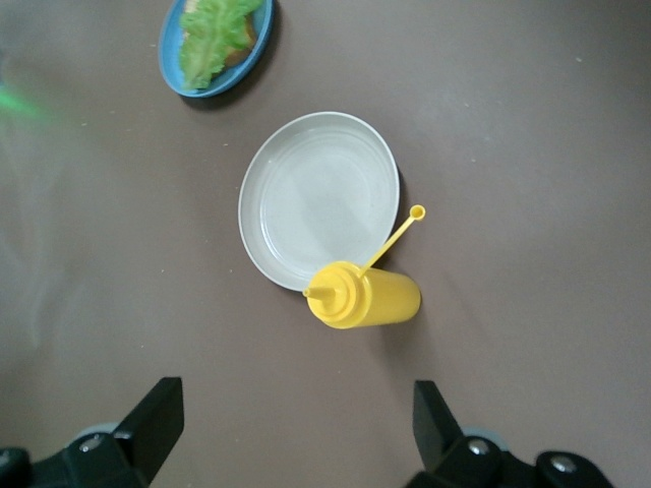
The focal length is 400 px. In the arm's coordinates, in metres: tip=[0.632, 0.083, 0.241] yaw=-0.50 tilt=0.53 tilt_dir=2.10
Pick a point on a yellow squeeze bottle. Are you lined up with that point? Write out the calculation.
Yellow squeeze bottle: pixel (349, 295)
Going straight down, the gripper lands at: (426, 338)
Offset right in the picture ≈ -0.016 m
Offset up in the picture ≈ 0.040 m
Picture right, in the arm's axes = (cos(yaw), sin(yaw)) = (cos(-0.50), sin(-0.50)) = (0.878, -0.479)
Picture up, in the arm's axes = (-sin(yaw), cos(yaw)) = (0.479, 0.878)
Move = offset right · picture right + offset up · picture up = -0.016 · (0.878, -0.479) + 0.040 · (0.479, 0.878) = (0.005, 0.043) m
Target = tip + move = (0.632, 0.083) + (0.005, 0.043) = (0.637, 0.126) m
Distance to move = √(0.005² + 0.043²) = 0.043 m
Lined up (within 0.02 m)? 0.043 ≥ 0.02, so no
